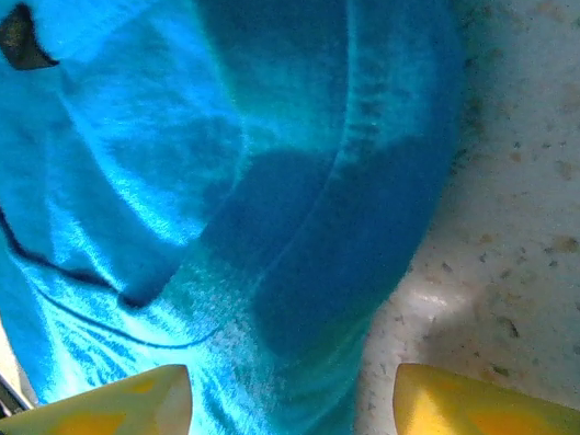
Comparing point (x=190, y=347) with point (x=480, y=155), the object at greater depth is point (x=190, y=347).
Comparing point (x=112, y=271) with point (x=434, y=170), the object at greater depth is point (x=112, y=271).
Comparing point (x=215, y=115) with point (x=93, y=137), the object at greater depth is point (x=93, y=137).
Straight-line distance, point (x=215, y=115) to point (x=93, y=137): 0.041 m.
